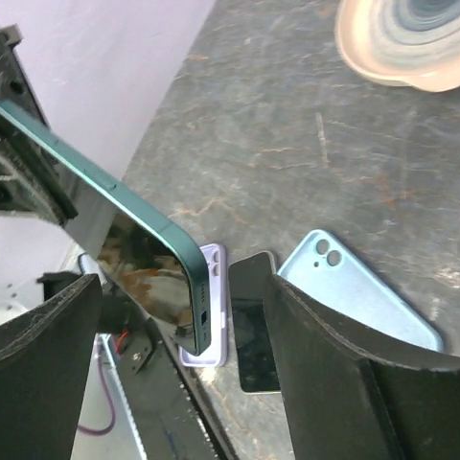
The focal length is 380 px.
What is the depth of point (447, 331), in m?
0.28
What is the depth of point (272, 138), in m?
0.46
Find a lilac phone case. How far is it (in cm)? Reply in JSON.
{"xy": [213, 356], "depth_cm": 44.6}
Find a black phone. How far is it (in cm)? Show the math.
Location: (247, 275)
Endpoints: (251, 256), (255, 392)
Size in the image = √((255 − 251)² + (392 − 256)²) = 136 px
True size ≈ 14.5 cm
Distance from the camera = focal length × true size ÷ size in the image = 380 × 14.5 ÷ 136 = 40.5 cm
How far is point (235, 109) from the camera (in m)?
0.53
